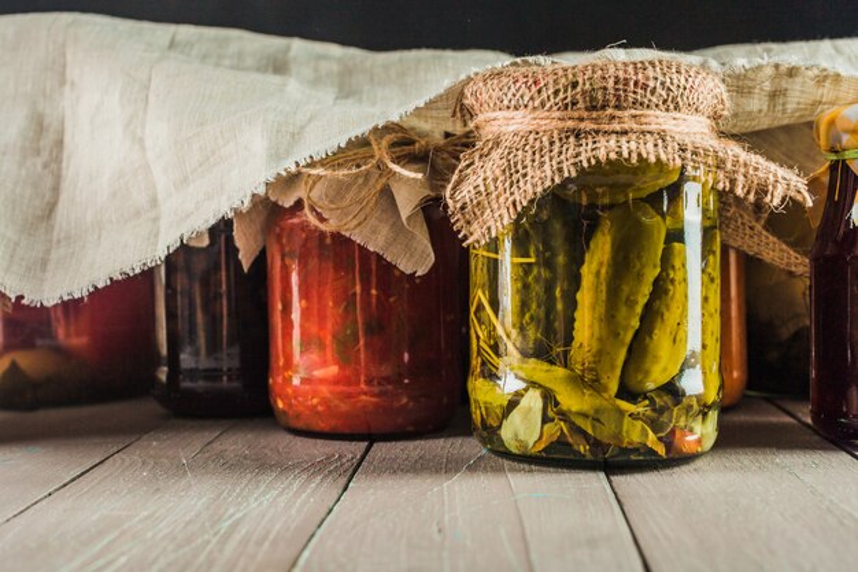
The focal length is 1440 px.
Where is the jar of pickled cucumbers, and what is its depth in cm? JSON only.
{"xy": [599, 257], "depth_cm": 59.2}
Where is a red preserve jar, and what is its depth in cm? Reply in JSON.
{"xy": [362, 334], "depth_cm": 67.6}
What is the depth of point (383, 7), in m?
0.894
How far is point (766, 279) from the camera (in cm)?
78.3
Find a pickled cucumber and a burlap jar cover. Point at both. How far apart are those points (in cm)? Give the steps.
Pickled cucumber: pixel (614, 291), depth ≈ 59.1 cm
Burlap jar cover: pixel (602, 132), depth ≈ 58.7 cm
Gap across the image ≈ 6.5 cm
Depth gap = 59.1 - 58.7 = 0.4 cm
Distance = √(gap across the image² + depth gap²) = √(6.5² + 0.4²) = 6.5 cm
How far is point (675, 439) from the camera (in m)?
0.601
